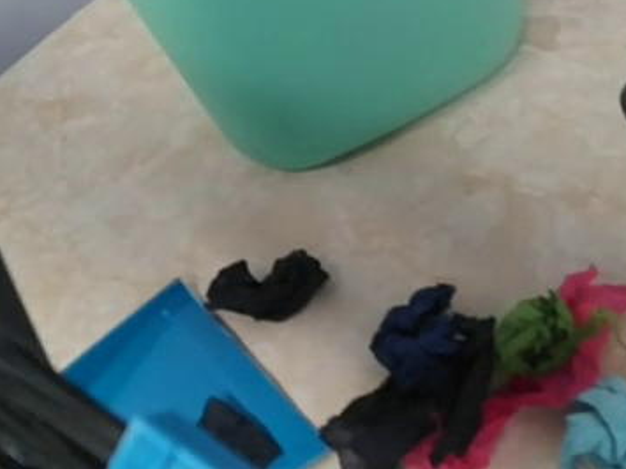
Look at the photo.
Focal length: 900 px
A string stretched from the spot at <577, 108> to the spot at <552, 96> would measure 17mm.
The distance from the camera to the spot at <261, 339> is 423mm.
The straight-line distance between the spot at <496, 120> and the spot at <385, 101> is 59mm.
The estimated depth of the spot at <385, 101> from the camera is 448mm.
The spot at <344, 431> is at a depth of 345mm.
The direct distance between the spot at <261, 339> and the spot at <344, 431> works out to 90mm.
Looking through the camera, the spot at <552, 96> is about 450mm away.
